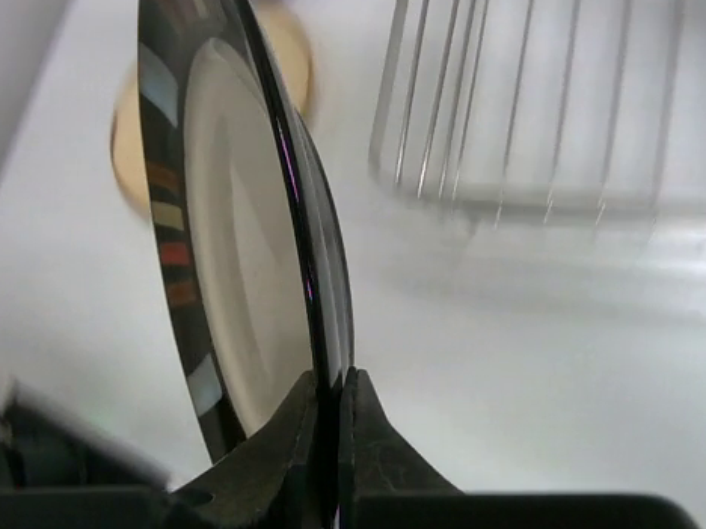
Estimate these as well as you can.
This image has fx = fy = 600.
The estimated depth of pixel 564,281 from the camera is 377 millimeters.
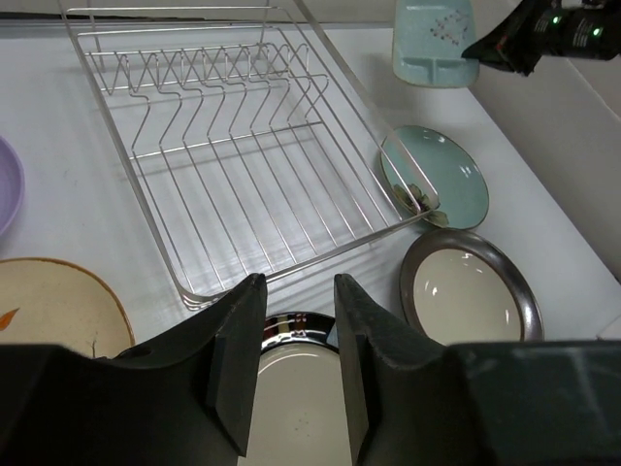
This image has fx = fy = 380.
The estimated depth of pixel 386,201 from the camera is 562 millimeters.
